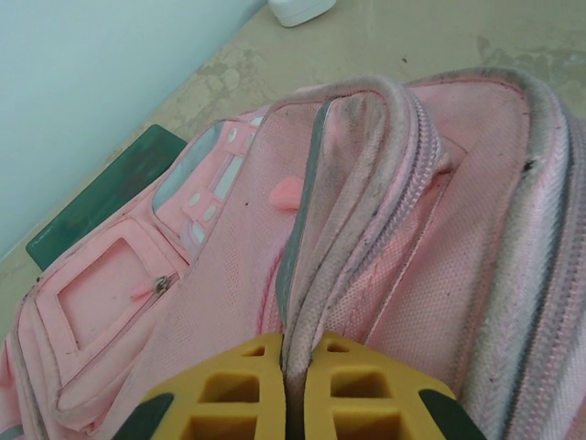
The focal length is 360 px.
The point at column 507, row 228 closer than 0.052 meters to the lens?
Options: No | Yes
No
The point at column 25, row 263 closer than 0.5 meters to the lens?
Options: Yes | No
Yes
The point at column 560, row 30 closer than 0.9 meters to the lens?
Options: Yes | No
Yes
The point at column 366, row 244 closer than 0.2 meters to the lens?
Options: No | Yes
Yes
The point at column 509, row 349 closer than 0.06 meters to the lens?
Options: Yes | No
No
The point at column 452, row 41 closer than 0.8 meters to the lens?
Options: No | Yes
Yes
